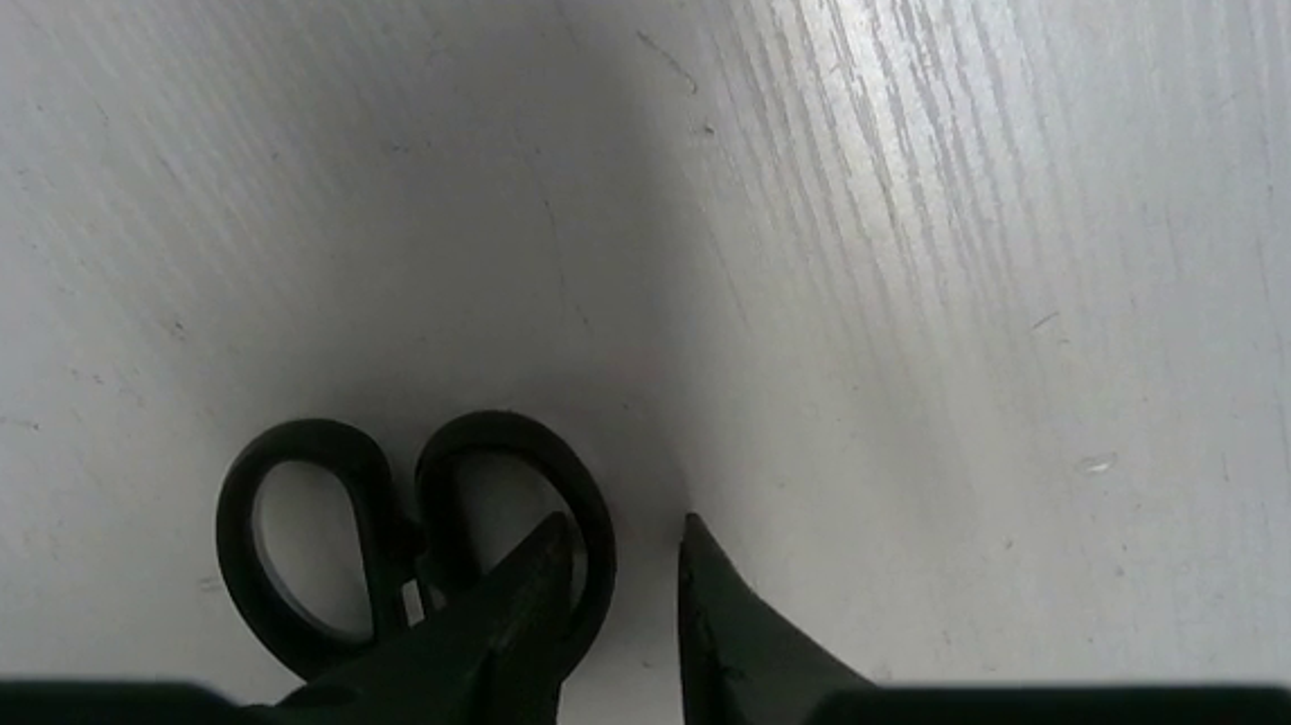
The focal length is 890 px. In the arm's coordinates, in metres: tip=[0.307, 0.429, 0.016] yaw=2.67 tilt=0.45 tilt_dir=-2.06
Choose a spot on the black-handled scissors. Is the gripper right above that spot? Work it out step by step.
Black-handled scissors: at (426, 552)
Spot straight below the gripper: (623, 529)
Offset right in the image ≈ -0.033 m
Offset up in the image ≈ -0.001 m
Image right, in the arm's axes = (cos(yaw), sin(yaw)) = (cos(2.67), sin(2.67)) = (-0.891, 0.454)
Image up, in the arm's axes = (-sin(yaw), cos(yaw)) = (-0.454, -0.891)
Move = offset right × image right + offset up × image up = -0.033 × (-0.891, 0.454) + (-0.001) × (-0.454, -0.891) = (0.030, -0.014) m
Goal = tip + move = (0.307, 0.429) + (0.030, -0.014) = (0.337, 0.415) m
Distance to move = √(0.030² + (-0.014)²) = 0.033 m
Lined up (within 0.02 m)? 0.033 ≥ 0.02, so no
